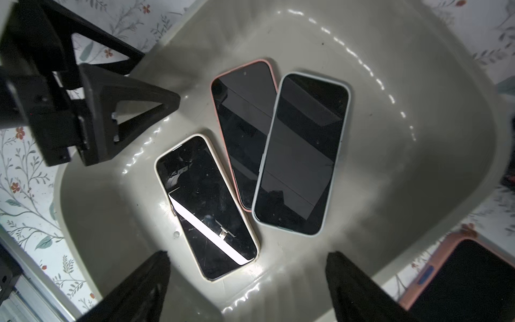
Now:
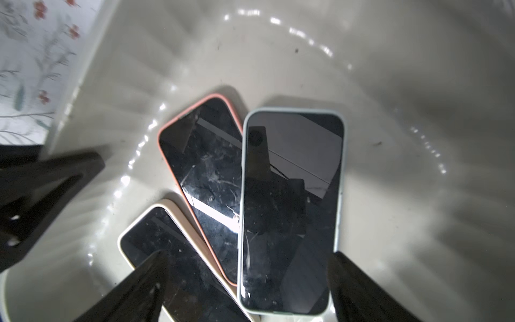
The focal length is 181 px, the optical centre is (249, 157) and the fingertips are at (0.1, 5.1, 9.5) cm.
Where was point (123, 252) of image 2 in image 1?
[157, 171]
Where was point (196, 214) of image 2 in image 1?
[227, 147]
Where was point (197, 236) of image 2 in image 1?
[223, 165]
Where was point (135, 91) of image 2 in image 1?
[208, 44]
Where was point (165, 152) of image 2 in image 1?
[214, 95]
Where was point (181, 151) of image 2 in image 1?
[226, 97]
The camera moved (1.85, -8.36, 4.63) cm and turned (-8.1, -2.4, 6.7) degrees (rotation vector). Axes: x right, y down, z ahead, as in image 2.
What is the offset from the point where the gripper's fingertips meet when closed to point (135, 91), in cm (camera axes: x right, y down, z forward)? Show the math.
Match in image 1: (208, 44)
Lens distortion: small, but non-square pixels can throw off triangulation
Depth by eye ≈ 13.8 cm
Right of the camera ≈ -8.7 cm
Down from the camera ≈ -4.7 cm
Offset = (right, down, depth) - fingertips = (-8.7, -4.7, 13.8) - (0.1, 5.1, 9.5) = (-8.8, -9.8, 4.3) cm
Between the fingers? no
